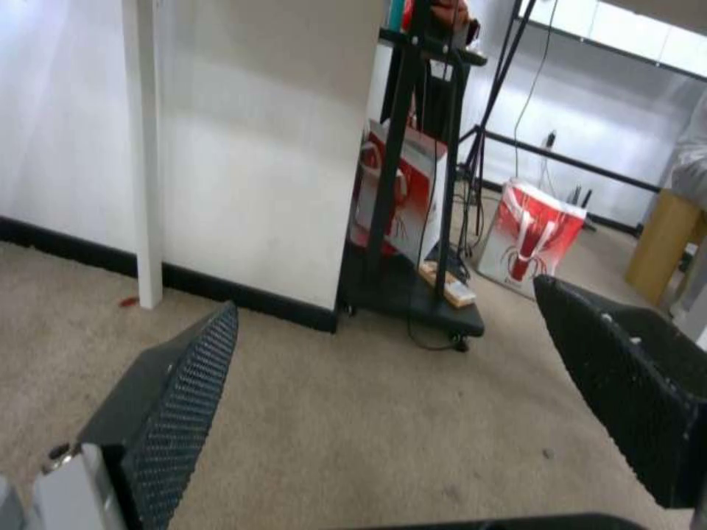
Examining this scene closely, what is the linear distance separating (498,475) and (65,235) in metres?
1.073

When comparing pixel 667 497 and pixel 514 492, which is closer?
pixel 667 497

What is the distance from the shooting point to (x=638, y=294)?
1850 millimetres

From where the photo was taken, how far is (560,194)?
2.847m

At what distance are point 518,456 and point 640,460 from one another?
31.40 inches

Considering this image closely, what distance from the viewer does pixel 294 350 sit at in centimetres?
84.5

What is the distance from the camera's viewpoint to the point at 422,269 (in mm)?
1120

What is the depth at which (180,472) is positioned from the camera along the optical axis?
84mm

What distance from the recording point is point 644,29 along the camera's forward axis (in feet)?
7.118

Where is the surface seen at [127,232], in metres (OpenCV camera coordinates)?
(-0.552, -0.071, 0.866)

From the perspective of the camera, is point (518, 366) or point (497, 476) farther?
point (518, 366)

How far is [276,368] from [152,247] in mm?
342

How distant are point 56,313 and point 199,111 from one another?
1.440 feet

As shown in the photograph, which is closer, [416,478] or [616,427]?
[616,427]

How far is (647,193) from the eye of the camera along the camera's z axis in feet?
9.226

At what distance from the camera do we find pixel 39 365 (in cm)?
64.6

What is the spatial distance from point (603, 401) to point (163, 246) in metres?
0.946

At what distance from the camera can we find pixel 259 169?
0.804 metres

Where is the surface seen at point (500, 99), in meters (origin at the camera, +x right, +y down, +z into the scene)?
(1.084, -0.952, 2.646)

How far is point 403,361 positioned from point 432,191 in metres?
0.342

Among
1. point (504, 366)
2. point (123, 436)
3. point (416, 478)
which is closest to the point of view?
point (123, 436)

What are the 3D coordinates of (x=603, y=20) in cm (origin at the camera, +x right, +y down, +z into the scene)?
(151.1, -113.9, 215.2)

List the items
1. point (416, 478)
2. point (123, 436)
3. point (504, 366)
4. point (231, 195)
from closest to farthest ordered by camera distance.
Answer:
1. point (123, 436)
2. point (416, 478)
3. point (231, 195)
4. point (504, 366)
